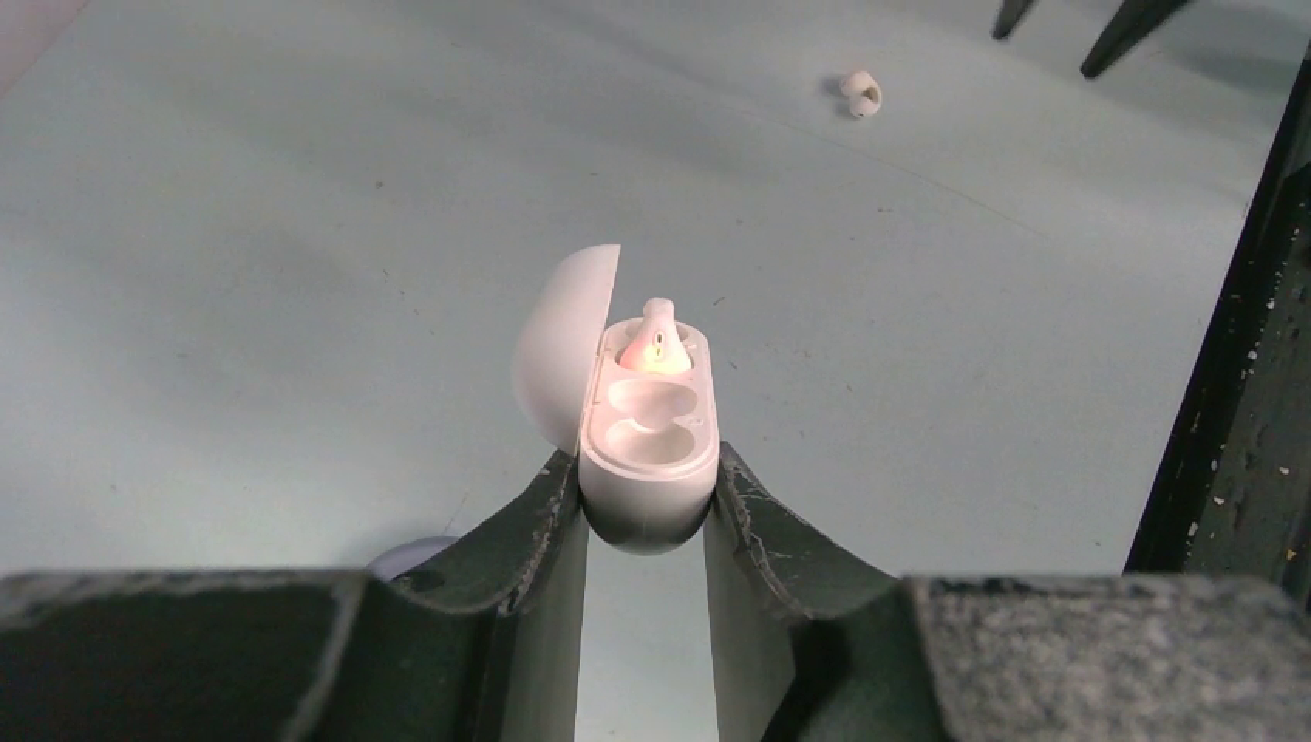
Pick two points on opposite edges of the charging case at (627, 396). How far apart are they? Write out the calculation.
True size ≈ 5.5 cm
Edge pixels: (554, 273), (701, 521)
Apparent size = √((701 - 554)² + (521 - 273)²) = 288 px
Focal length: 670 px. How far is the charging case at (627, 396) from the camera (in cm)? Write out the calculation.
Distance = focal length · true size / apparent size = 670 · 5.5 / 288 = 12.8 cm
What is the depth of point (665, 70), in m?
0.41
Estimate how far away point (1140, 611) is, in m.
0.03
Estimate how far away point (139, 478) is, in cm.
35.0
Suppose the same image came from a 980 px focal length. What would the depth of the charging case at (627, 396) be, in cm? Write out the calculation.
Distance = focal length · true size / apparent size = 980 · 5.5 / 288 = 18.7 cm
